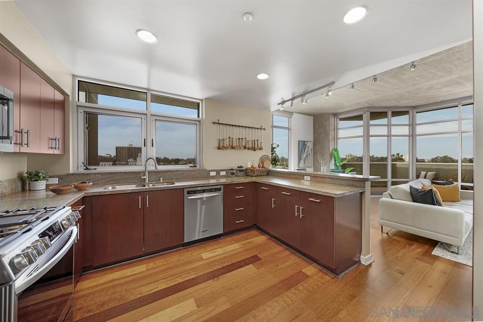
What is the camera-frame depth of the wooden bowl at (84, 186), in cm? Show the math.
Edges: (73, 185), (92, 184)
Real size parallel to the image plane ≈ 22.2 cm
Size in the image = √((92 − 73)² + (185 − 184)²) = 19 px
Focal length ≈ 190 px
Depth = focal length × real size ÷ size in the image = 190 × 22.2 ÷ 19 = 222.0 cm
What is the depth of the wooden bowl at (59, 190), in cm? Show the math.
Edges: (49, 189), (73, 188)
Real size parallel to the image plane ≈ 26.7 cm
Size in the image = √((73 − 49)² + (189 − 188)²) = 24 px
Depth = focal length × real size ÷ size in the image = 190 × 26.7 ÷ 24 = 211.4 cm
